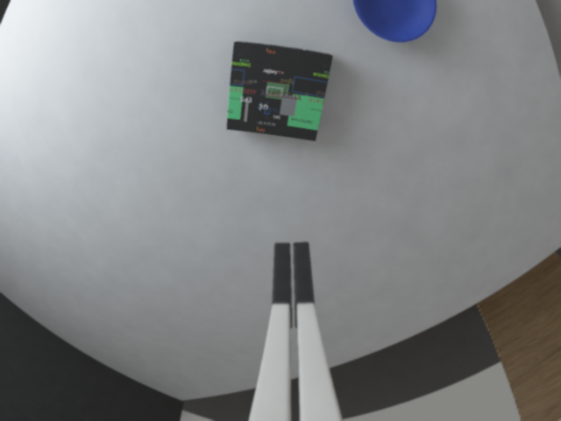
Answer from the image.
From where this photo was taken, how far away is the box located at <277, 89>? 28.9 cm
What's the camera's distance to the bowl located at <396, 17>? 25.2 cm
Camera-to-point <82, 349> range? 82.1 cm
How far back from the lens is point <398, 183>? 38.3 cm
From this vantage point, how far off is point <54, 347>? 74.9 cm
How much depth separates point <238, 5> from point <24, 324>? 43.7 cm
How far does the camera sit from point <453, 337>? 216.0 cm
